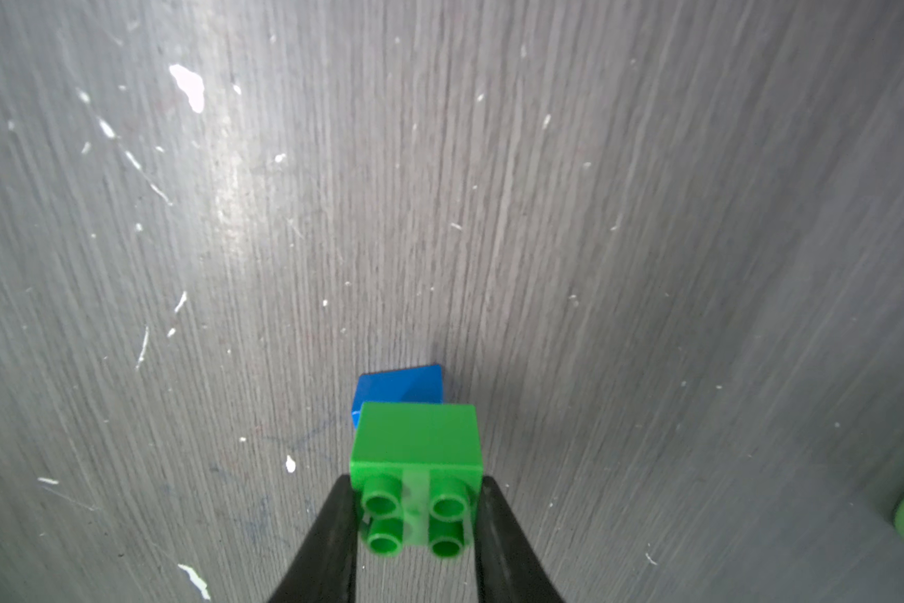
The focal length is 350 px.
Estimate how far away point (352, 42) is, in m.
0.09
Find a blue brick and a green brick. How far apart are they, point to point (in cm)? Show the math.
Blue brick: at (413, 385), depth ≈ 12.7 cm
Green brick: at (417, 469), depth ≈ 8.4 cm
Difference in the image plane ≈ 0.9 cm
Depth difference = 12.7 - 8.4 = 4.3 cm
Total distance = sqrt(difference in the image plane^2 + depth difference^2) = sqrt(0.9^2 + 4.3^2) = 4.4 cm
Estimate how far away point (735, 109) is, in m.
0.10
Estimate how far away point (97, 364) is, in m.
0.14
